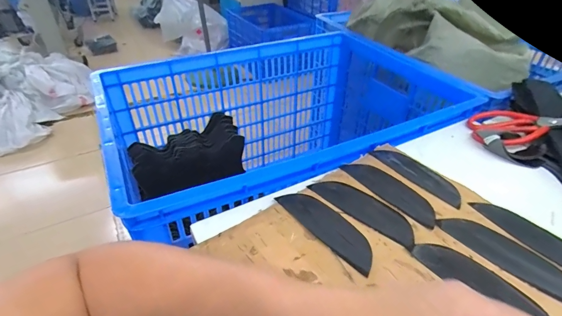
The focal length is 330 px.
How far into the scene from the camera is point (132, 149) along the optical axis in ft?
2.491

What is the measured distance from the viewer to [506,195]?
1.491ft

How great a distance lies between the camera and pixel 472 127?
1.915 ft

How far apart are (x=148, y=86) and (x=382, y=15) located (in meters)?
0.617

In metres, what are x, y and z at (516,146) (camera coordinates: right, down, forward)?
(0.386, -0.019, 0.536)

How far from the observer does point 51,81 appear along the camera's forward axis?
2.135 m

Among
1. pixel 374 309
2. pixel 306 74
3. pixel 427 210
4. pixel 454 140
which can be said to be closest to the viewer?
pixel 374 309

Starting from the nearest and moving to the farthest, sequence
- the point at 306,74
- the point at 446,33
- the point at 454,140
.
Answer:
1. the point at 454,140
2. the point at 446,33
3. the point at 306,74

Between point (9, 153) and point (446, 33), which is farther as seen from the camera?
point (9, 153)

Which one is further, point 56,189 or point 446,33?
point 56,189

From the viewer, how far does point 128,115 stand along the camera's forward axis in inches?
30.45

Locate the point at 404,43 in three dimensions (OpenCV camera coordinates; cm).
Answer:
(36.8, -34.1, 97.3)

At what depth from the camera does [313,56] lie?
93.0 cm

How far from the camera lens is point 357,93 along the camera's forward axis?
97.2 centimetres

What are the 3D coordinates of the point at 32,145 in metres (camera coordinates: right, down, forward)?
(-1.364, -0.067, 1.801)

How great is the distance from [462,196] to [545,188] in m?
0.130

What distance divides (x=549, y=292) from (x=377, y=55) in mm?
688

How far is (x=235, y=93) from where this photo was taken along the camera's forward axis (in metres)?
0.881

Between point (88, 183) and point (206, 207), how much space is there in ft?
5.383

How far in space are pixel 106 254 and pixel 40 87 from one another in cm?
229.7

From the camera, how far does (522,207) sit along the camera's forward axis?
433 millimetres

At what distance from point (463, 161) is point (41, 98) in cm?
237.3

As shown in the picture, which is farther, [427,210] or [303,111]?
[303,111]
